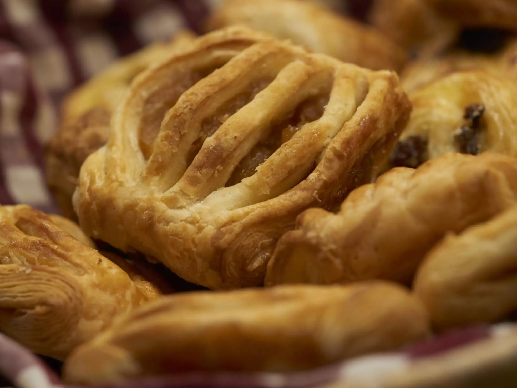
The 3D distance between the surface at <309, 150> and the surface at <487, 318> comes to 7.6 cm.
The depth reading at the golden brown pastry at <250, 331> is 20.8 cm.
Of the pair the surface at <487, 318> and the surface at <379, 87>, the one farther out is the surface at <379, 87>.
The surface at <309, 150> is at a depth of 26.9 cm.
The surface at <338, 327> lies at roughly 20.8 cm from the camera.
